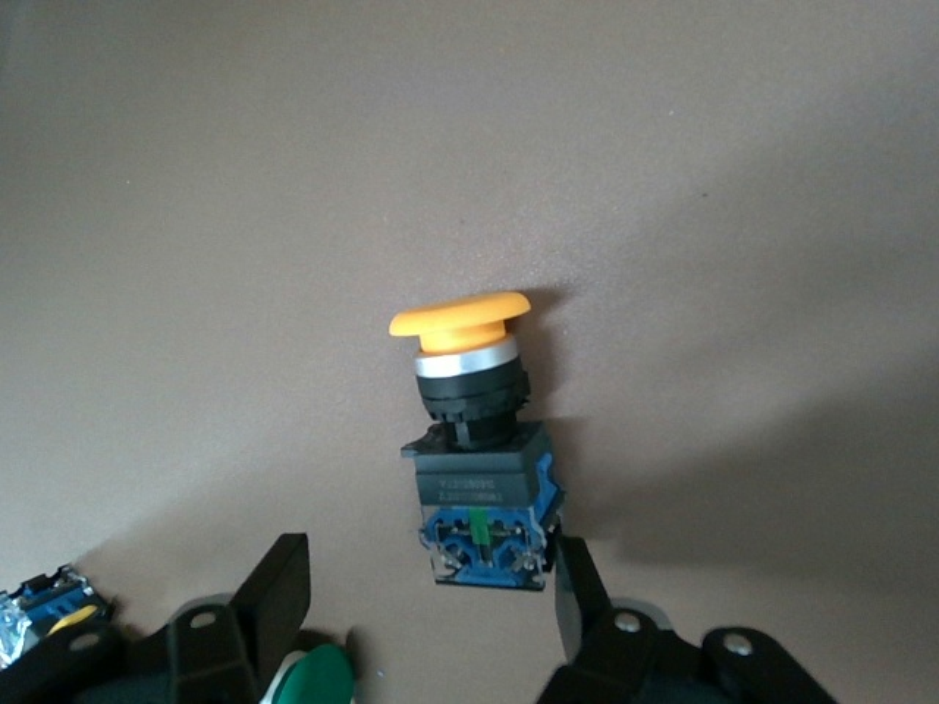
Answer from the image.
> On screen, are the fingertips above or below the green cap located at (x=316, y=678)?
above
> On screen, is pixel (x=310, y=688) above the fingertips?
no
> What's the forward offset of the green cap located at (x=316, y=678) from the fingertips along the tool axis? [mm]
28 mm
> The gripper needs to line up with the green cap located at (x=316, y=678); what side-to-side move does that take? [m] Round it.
0.04 m to the left
